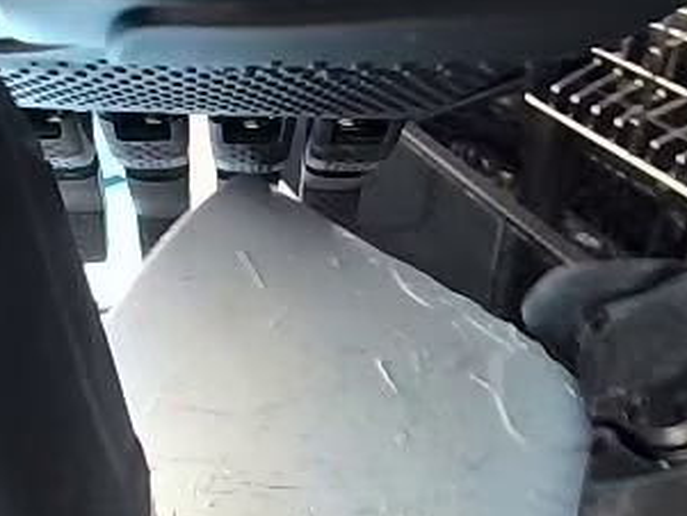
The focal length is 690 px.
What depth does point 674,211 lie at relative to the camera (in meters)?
0.408

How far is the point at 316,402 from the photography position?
99mm

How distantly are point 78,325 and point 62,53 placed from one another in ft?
0.091

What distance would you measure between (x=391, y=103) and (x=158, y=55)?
39 mm

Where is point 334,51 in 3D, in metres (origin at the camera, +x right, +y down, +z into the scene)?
(-0.001, -0.019, 0.064)

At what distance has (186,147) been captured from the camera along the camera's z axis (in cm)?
13.0

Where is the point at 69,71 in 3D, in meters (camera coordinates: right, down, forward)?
(-0.030, -0.020, 0.071)

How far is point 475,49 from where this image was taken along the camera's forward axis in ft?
0.218

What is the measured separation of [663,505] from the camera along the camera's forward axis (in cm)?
10.4

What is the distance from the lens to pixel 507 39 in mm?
65

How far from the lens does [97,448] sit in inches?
2.52

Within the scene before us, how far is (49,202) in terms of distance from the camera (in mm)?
59

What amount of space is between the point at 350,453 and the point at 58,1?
2.75 inches

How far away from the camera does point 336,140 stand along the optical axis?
0.123 metres

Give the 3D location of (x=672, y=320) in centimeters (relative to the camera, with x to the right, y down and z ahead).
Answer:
(5.0, 1.0, 11.8)

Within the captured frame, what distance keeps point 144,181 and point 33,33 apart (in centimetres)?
8.3

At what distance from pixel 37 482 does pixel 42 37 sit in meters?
0.038
